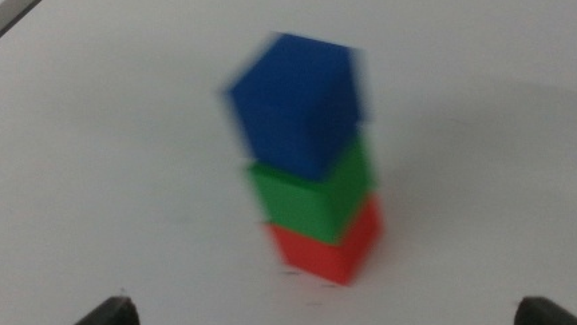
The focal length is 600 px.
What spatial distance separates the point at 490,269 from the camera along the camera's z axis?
1.213 feet

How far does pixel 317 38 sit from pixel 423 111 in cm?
14.0

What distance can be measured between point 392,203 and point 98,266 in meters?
0.221

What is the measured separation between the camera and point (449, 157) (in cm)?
43.4

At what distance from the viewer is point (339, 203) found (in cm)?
33.4

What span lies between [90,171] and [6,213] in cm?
7.7

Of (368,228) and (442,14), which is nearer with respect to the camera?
(368,228)

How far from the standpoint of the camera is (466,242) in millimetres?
386

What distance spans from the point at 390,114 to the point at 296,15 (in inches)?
6.69

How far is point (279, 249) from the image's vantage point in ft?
1.282

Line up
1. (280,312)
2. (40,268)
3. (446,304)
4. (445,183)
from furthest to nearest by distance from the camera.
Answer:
(40,268) → (445,183) → (280,312) → (446,304)

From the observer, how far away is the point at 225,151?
1.618 ft

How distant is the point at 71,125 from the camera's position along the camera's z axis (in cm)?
56.6

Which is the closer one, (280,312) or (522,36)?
(280,312)

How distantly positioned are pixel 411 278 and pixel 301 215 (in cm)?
9.1

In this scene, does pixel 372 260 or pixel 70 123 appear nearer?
pixel 372 260

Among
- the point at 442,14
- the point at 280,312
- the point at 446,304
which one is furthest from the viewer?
the point at 442,14

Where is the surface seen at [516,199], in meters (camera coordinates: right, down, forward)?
(0.150, 0.025, 0.398)

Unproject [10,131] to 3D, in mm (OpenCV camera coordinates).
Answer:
(-265, -29, 582)

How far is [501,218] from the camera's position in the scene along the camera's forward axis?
391 millimetres

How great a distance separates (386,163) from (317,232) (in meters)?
0.120

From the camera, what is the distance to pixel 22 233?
49.1 centimetres

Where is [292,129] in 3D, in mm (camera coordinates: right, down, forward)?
(2, -16, 290)
